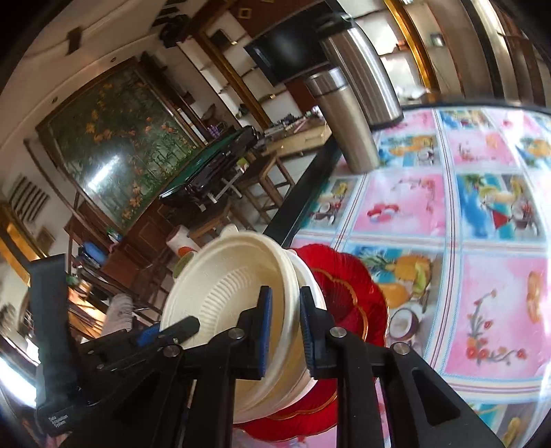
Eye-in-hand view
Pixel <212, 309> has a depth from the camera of 7.4 in.
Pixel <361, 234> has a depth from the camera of 10.5 in.
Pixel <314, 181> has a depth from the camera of 16.3 in.
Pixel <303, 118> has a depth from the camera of 94.9 in.
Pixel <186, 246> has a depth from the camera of 79.7 in.
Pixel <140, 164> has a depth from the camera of 93.9 in.
